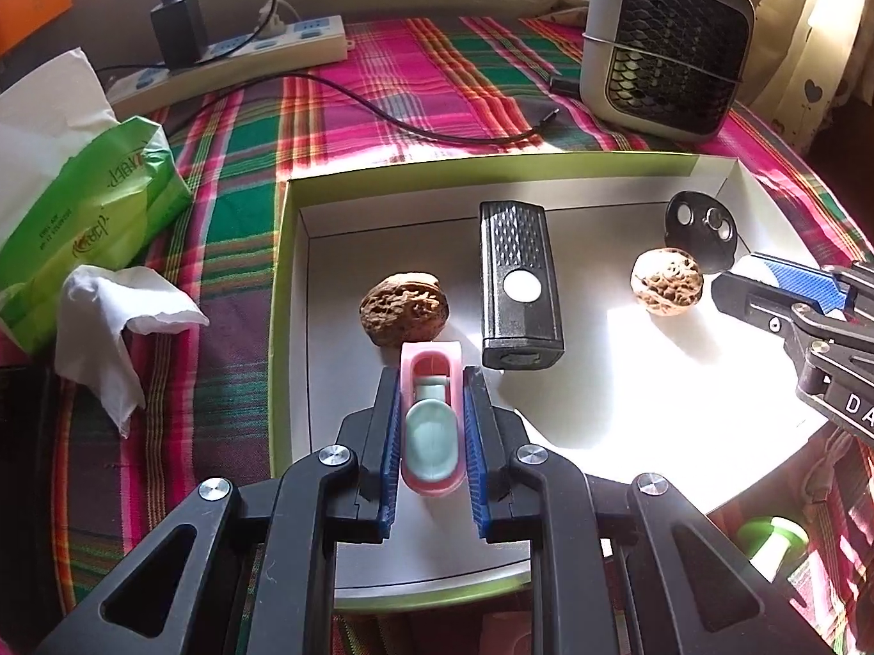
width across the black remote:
2.6 centimeters.
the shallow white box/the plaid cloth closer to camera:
The shallow white box.
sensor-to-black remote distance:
13.0 centimeters.
